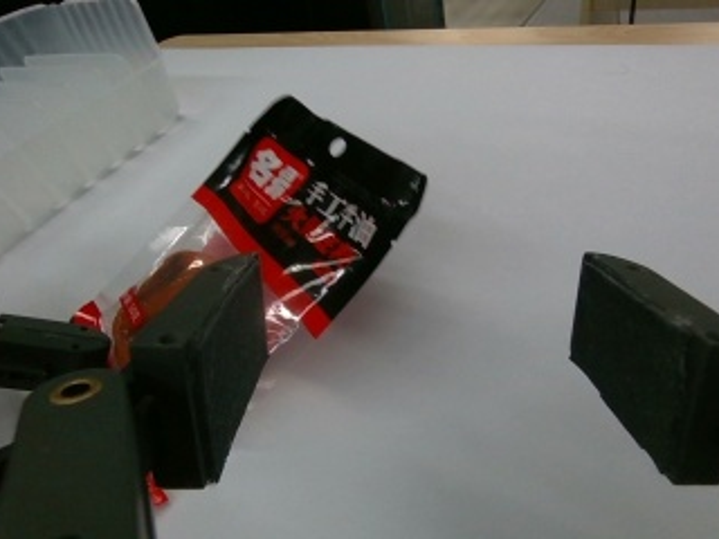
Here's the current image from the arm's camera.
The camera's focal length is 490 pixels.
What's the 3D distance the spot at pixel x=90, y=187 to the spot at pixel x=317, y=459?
29.0 cm.
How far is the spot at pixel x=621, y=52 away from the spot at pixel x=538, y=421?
29.0 cm.
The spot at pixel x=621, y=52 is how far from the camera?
32.4 cm.
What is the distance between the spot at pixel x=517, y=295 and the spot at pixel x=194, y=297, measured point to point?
14.1 cm.
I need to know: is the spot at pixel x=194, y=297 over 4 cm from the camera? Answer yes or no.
Yes.
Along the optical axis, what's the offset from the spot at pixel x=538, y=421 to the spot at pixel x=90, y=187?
20.6 cm.
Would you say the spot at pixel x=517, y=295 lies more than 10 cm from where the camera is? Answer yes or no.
Yes.
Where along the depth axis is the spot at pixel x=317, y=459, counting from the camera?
16.3 cm.
